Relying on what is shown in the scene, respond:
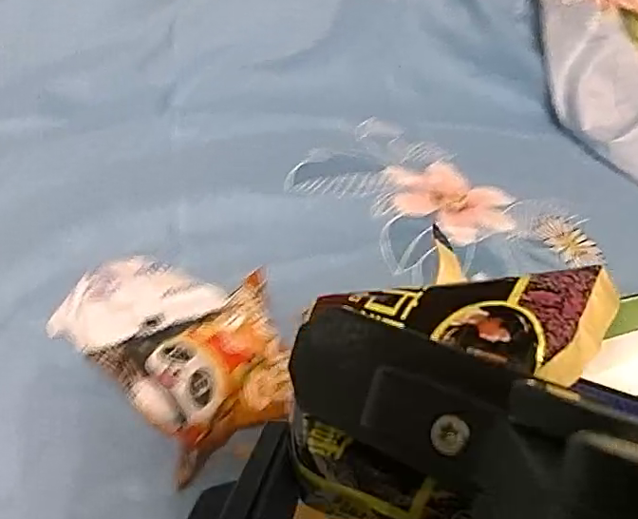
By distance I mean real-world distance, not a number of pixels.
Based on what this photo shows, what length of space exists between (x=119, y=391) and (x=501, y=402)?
0.247m

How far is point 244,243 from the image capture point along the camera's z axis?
37.5 centimetres

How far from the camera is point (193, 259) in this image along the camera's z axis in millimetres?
354

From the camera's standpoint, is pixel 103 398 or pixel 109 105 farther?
pixel 109 105

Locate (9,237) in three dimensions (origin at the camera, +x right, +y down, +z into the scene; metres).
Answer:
(-0.200, -0.016, 0.335)

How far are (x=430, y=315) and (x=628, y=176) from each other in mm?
625

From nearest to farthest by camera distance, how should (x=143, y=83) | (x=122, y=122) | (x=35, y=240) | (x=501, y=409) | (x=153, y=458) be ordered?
(x=501, y=409)
(x=153, y=458)
(x=35, y=240)
(x=122, y=122)
(x=143, y=83)

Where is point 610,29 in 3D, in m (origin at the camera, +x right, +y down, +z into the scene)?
(0.356, -0.298, 0.628)

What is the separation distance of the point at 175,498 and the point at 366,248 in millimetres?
216

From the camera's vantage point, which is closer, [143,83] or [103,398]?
[103,398]

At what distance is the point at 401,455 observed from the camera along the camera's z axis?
7.3 centimetres

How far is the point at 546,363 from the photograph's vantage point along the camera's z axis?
0.290 ft

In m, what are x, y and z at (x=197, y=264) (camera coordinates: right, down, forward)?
(-0.074, 0.003, 0.352)

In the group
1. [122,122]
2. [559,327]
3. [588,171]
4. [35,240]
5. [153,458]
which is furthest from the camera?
[588,171]

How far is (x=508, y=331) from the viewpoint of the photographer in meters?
0.093

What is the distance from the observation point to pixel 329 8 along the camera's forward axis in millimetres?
564

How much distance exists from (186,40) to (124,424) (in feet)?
1.255

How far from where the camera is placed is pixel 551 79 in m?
0.639

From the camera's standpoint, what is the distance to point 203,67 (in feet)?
1.710

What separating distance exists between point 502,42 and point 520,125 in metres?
0.101

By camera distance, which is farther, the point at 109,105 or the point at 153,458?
the point at 109,105

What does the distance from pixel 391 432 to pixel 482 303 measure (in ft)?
0.114

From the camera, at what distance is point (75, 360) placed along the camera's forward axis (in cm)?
28.2
